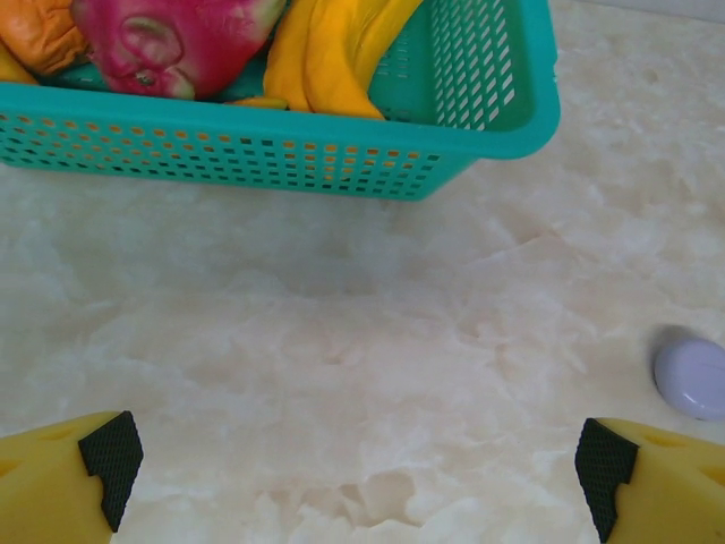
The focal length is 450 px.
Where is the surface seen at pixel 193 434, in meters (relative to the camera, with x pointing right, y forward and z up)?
(-0.086, 0.236, -0.085)

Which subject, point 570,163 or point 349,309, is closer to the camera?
point 349,309

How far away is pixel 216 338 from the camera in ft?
0.843

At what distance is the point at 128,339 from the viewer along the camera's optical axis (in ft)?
0.825

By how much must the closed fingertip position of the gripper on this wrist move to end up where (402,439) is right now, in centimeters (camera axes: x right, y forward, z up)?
(2.6, 15.3, -5.6)

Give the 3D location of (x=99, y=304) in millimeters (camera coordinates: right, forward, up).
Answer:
(-148, 257, -17)

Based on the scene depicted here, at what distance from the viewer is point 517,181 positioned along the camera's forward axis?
1.056 feet

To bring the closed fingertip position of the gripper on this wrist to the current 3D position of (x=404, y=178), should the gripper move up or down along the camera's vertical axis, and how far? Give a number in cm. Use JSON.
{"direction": "up", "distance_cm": 9.1}

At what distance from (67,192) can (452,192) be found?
0.832ft

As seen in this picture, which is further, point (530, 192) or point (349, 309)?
point (530, 192)

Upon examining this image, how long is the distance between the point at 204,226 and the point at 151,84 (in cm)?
8.5

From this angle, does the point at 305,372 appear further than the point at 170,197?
No

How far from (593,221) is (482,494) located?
0.202m

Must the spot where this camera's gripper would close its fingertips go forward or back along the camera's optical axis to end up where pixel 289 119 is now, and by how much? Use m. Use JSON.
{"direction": "forward", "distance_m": 0.096}

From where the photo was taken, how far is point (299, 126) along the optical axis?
190 mm

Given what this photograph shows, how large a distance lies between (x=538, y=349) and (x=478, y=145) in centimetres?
14.3

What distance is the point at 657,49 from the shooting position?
39.4cm

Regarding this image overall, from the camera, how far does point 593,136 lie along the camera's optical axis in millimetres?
347

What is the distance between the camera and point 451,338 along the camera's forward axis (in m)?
0.272

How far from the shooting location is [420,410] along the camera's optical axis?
0.254m

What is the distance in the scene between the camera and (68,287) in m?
0.259

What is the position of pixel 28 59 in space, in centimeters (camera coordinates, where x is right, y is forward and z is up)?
(-19.7, 26.6, 13.0)

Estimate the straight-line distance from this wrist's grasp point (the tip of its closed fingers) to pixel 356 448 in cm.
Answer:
16.0

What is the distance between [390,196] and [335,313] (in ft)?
0.279

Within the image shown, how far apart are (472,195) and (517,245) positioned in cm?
4.6

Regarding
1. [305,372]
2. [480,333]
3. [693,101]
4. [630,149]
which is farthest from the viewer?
[693,101]

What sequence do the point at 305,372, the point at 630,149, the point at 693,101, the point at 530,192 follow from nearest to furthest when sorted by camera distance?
the point at 305,372 < the point at 530,192 < the point at 630,149 < the point at 693,101
